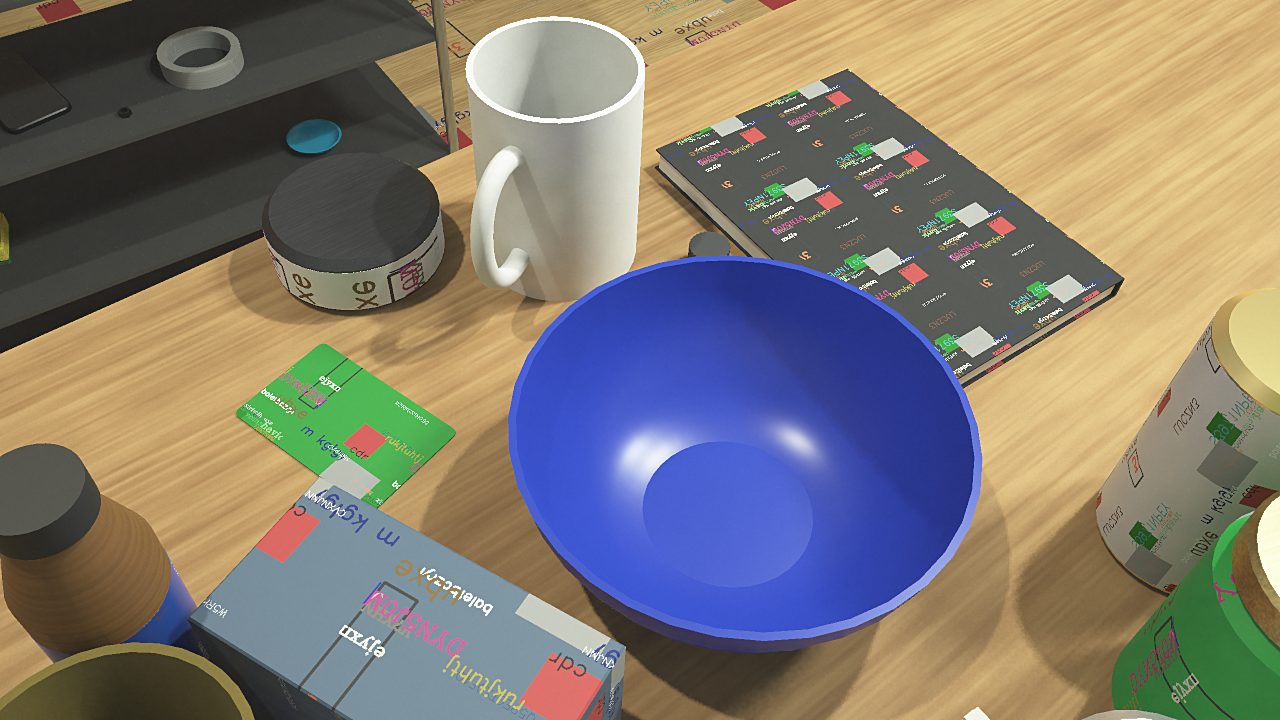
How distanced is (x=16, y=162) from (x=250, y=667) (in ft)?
3.57

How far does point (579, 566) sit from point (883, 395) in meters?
0.17

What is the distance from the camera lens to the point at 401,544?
36.4cm

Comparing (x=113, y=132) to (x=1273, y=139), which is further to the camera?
(x=113, y=132)

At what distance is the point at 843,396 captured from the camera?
0.48 meters

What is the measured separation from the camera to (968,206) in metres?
0.58

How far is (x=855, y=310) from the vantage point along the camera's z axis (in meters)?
0.47

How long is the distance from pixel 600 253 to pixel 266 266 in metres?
0.17

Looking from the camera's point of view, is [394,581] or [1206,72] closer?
[394,581]

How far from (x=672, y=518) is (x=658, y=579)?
3.1 cm

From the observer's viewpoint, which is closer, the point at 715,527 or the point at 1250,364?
the point at 1250,364

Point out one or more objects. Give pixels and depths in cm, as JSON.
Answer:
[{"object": "bottle", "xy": [83, 561], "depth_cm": 30.9}, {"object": "book", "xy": [890, 219], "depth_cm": 57.2}]

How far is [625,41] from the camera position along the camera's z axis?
500mm

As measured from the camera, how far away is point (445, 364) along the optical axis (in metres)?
0.52

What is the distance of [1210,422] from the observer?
0.39 meters

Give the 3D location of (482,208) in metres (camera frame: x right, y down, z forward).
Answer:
(-0.067, -0.064, 0.463)

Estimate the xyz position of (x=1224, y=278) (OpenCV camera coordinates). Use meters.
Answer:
(0.306, -0.043, 0.573)

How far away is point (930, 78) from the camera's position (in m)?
0.68
